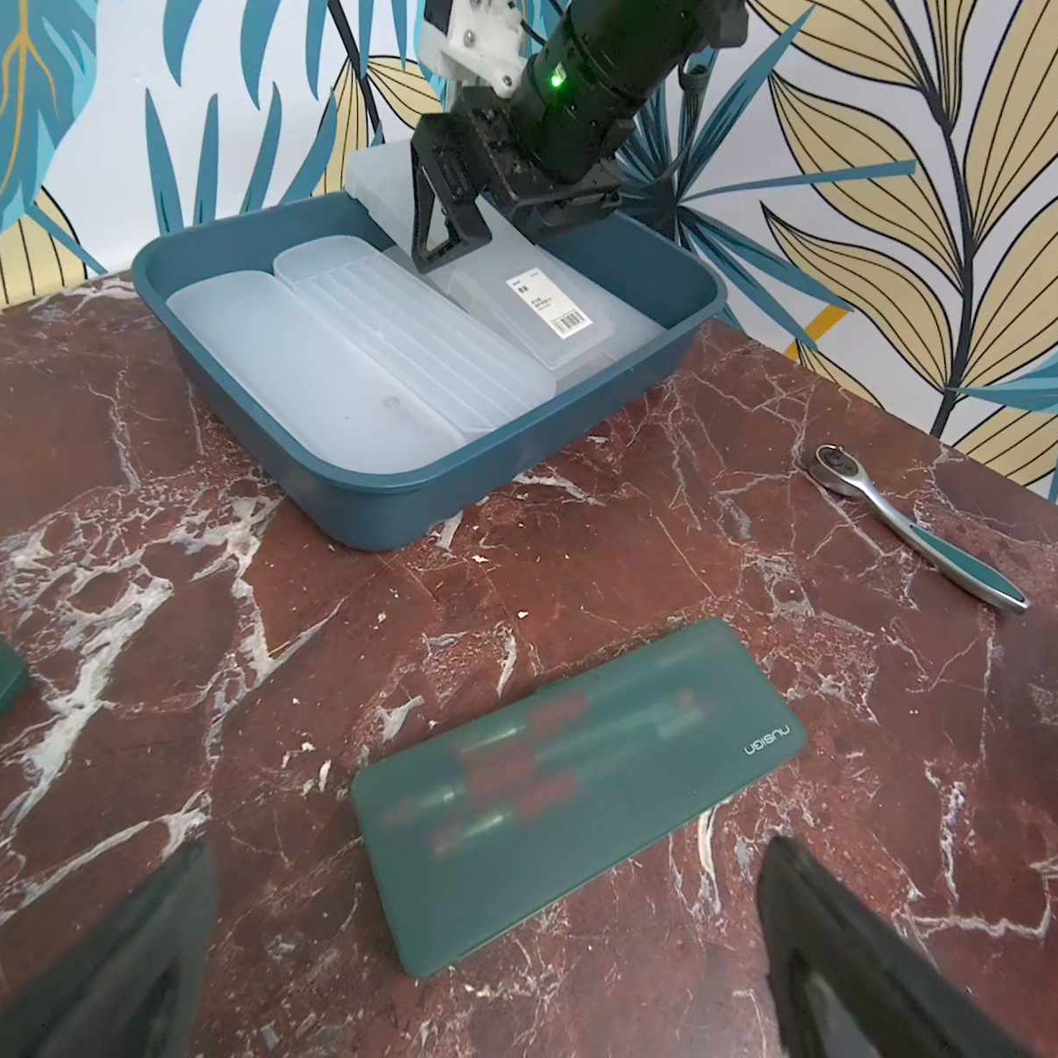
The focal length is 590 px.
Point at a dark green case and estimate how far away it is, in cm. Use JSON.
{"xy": [499, 813], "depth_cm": 23.4}
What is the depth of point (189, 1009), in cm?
8.6
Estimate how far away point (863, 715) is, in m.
0.313
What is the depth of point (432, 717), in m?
0.280
